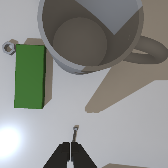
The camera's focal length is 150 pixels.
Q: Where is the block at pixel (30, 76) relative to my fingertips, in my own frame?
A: left by 41 millimetres, up by 60 millimetres, forward by 26 millimetres
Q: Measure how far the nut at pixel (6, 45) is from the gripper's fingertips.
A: 124 millimetres
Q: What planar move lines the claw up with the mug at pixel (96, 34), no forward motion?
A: right by 29 millimetres, up by 107 millimetres
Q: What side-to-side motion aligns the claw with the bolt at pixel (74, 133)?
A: right by 5 millimetres
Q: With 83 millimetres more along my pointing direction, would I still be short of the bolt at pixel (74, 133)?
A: no
